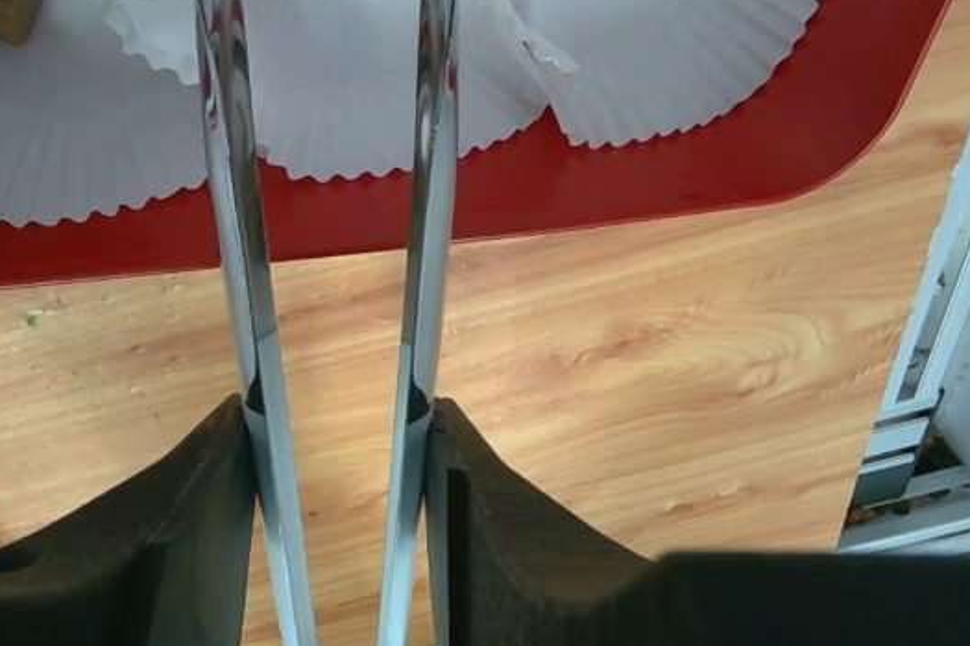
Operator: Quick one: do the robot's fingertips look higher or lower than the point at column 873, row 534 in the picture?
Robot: Higher
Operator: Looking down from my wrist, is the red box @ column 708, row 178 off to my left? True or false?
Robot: False
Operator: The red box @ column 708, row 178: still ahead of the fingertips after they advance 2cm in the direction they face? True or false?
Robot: True
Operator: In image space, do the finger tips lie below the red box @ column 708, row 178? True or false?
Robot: True
